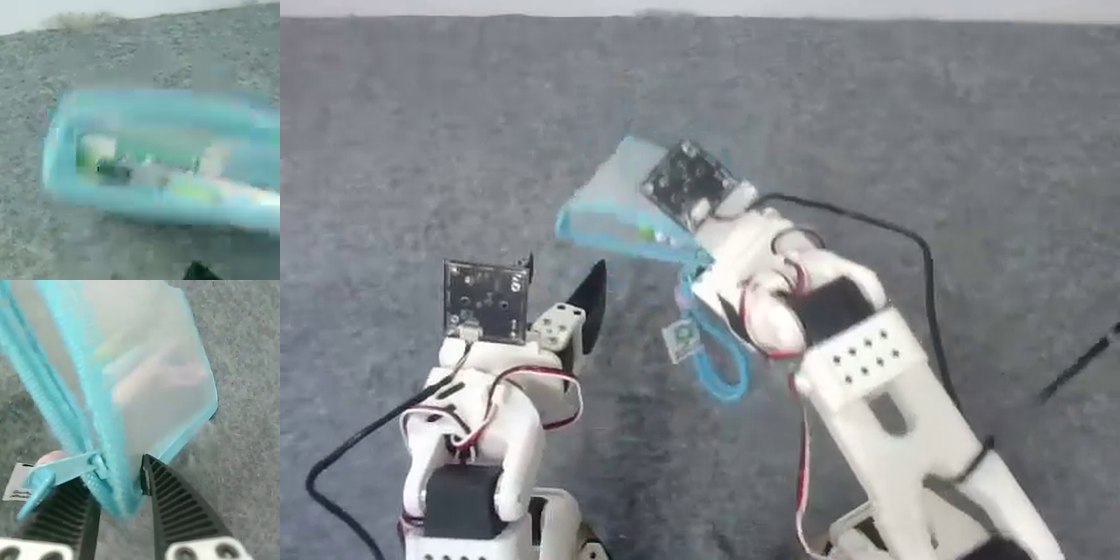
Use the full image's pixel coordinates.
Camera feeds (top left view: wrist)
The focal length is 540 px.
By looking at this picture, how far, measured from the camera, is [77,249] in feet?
0.98

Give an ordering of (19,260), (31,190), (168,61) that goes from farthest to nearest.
(168,61) > (31,190) > (19,260)

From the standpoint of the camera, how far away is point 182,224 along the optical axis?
0.32 m

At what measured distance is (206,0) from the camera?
19.49 inches

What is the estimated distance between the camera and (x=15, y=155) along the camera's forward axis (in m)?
0.36

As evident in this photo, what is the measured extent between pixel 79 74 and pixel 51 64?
0.03 m

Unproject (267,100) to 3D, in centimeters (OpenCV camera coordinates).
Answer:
(8.8, -2.7, 40.5)

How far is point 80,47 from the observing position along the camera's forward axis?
454 mm

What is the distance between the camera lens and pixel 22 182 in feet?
1.10

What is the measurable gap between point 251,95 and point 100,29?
5.68 inches

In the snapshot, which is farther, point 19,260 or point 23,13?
point 23,13

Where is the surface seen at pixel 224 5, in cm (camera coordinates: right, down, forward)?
(7.0, -11.5, 50.1)

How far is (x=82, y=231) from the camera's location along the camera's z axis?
309 millimetres

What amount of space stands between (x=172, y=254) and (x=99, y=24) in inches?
9.77

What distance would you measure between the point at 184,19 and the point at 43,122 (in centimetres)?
17.2

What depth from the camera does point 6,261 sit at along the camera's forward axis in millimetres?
291
